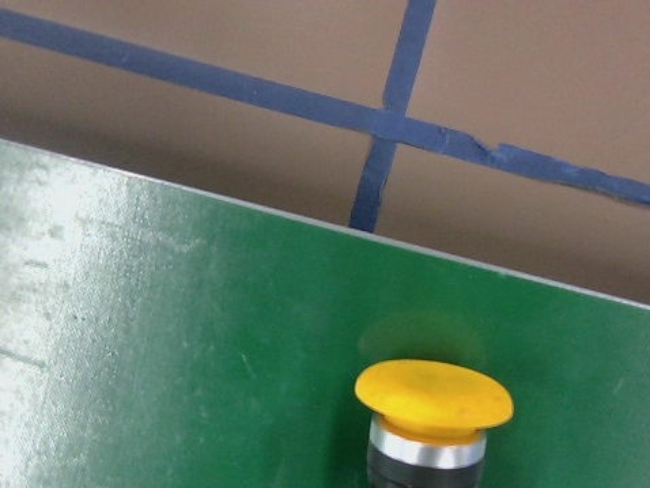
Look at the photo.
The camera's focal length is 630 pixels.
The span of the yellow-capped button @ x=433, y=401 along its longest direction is 1.6 in.
